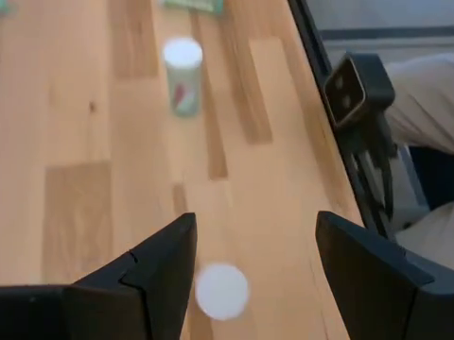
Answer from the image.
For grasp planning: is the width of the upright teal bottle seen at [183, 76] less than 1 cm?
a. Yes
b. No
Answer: b
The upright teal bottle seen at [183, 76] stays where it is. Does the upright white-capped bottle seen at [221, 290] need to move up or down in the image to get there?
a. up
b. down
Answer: a
